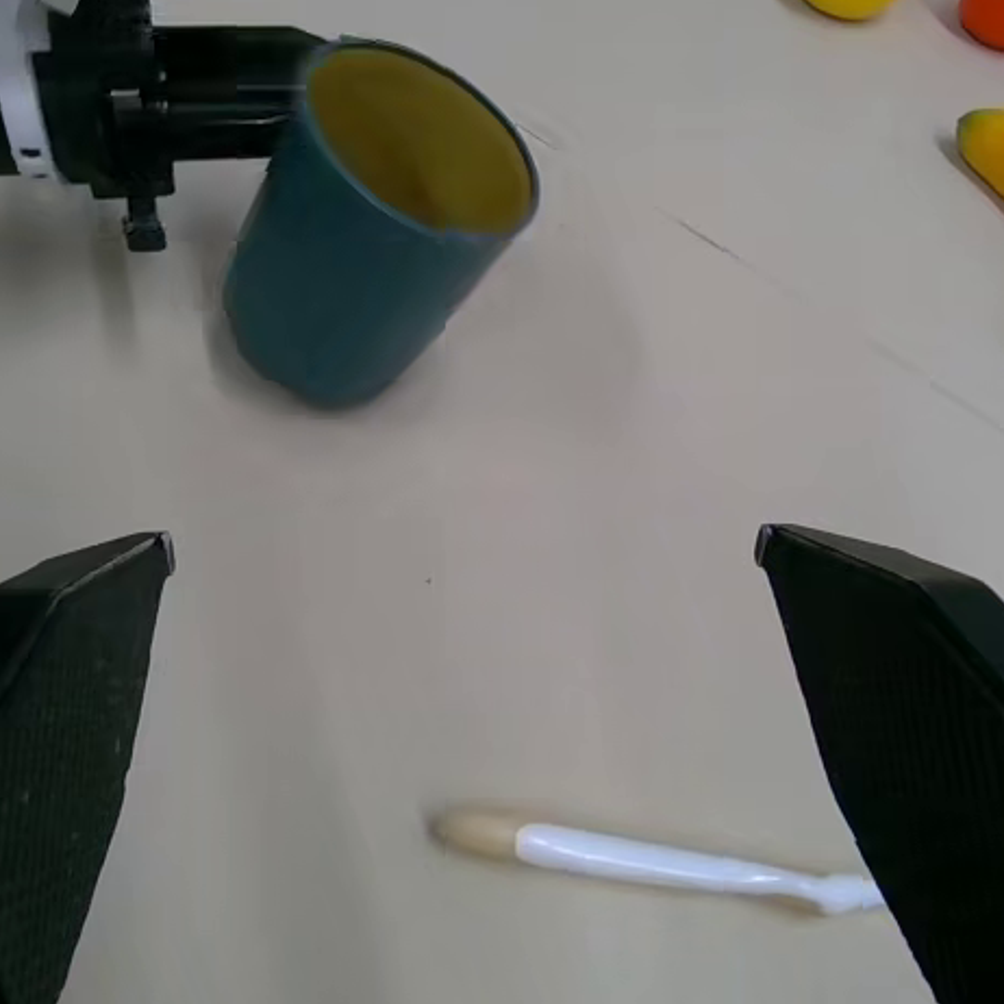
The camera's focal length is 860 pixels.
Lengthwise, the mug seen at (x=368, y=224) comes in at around 4.6 inches.
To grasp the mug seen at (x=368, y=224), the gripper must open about 2.8 inches.
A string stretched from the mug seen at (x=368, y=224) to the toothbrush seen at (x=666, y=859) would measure 8.1 inches.
